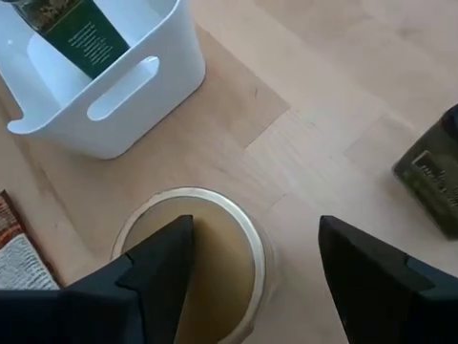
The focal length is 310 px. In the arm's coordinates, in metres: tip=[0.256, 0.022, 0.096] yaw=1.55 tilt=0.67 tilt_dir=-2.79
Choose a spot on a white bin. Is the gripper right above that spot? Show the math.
White bin: pixel (94, 115)
Going straight down, the gripper lands at: (255, 226)
Gap right in the image ≈ -0.119 m
Gap up in the image ≈ 0.083 m
Image right, in the arm's axes = (cos(yaw), sin(yaw)) = (cos(1.55), sin(1.55)) = (0.021, 1.000)
Image up, in the arm's axes = (-sin(yaw), cos(yaw)) = (-1.000, 0.021)
Move = gap right × image right + gap up × image up = -0.119 × (0.021, 1.000) + 0.083 × (-1.000, 0.021) = (-0.085, -0.117) m
Target = tip + move = (0.256, 0.022) + (-0.085, -0.117) = (0.171, -0.095) m
Length of the move = √((-0.085)² + (-0.117)²) = 0.145 m
Lined up (within 0.02 m)? 0.145 ≥ 0.02, so no
